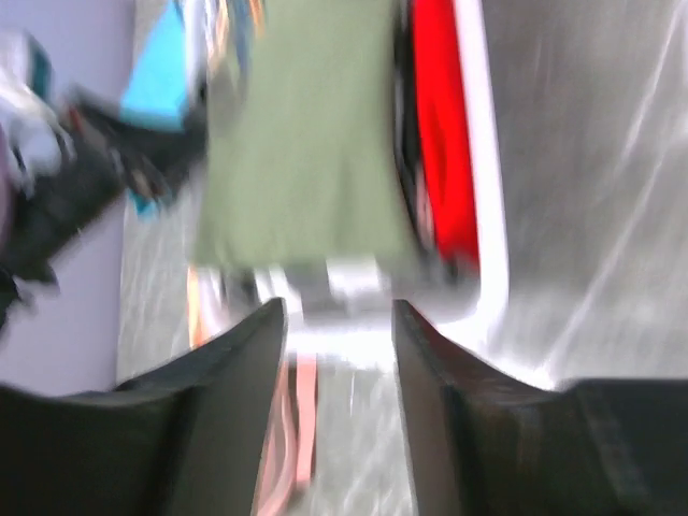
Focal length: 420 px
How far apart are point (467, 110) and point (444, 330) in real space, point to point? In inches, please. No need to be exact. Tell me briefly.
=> About 4 inches, straight-line.
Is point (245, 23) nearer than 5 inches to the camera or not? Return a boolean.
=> False
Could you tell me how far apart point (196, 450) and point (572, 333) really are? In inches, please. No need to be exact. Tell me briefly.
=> 11 inches
